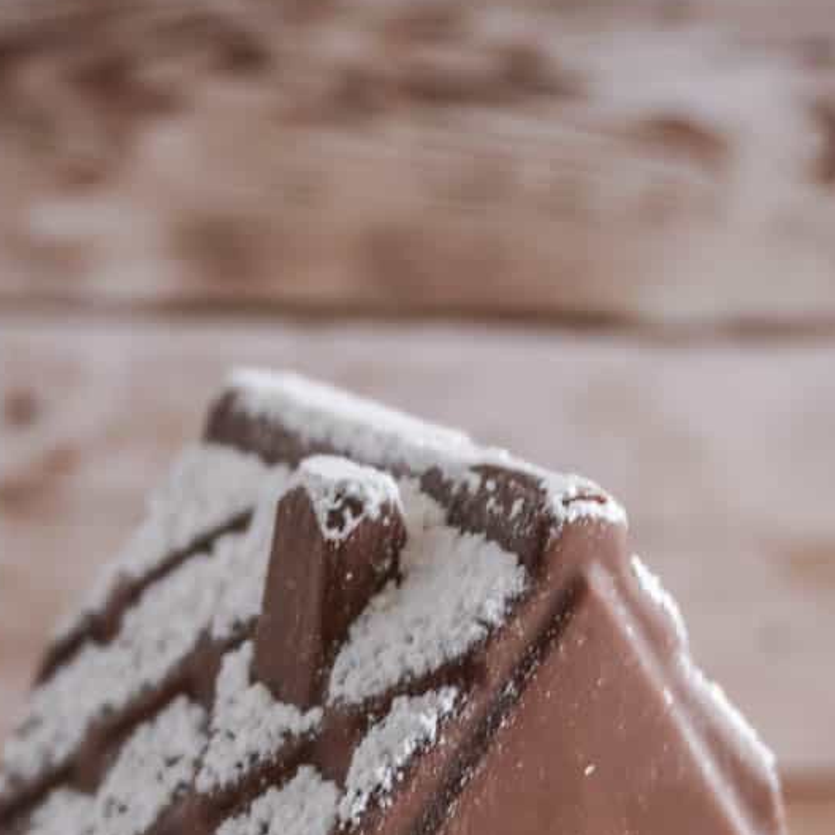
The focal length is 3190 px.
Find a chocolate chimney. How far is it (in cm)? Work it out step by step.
Location: (324, 571)
Endpoints: (281, 697), (357, 466)
Apparent span = √((357 − 281)² + (697 − 466)²) = 243 px
Physical span ≈ 3.0 cm
Depth = focal length × physical span ÷ apparent span = 3190 × 3.0 ÷ 243 = 39.4 cm
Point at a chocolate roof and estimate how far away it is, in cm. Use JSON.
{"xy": [281, 696], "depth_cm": 40.5}
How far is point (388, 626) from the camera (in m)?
0.40
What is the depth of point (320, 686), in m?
0.40
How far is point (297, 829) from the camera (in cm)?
39.0
